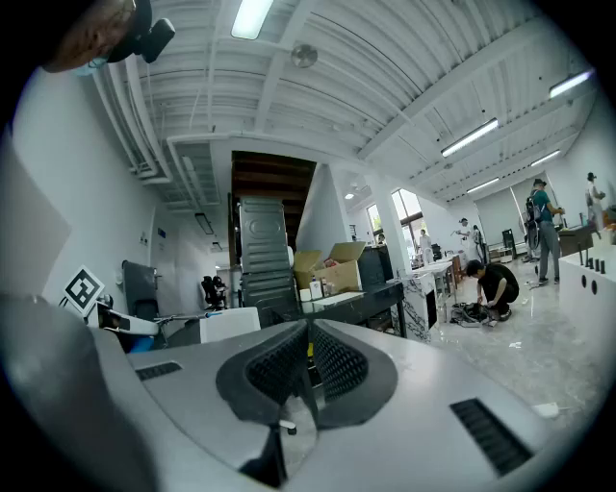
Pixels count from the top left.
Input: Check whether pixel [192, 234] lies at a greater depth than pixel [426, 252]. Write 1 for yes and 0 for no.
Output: 0
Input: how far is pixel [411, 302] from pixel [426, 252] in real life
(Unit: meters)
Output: 4.31 m
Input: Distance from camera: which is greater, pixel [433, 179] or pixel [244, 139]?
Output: pixel [433, 179]
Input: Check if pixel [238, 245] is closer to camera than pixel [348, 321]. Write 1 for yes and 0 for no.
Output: 0
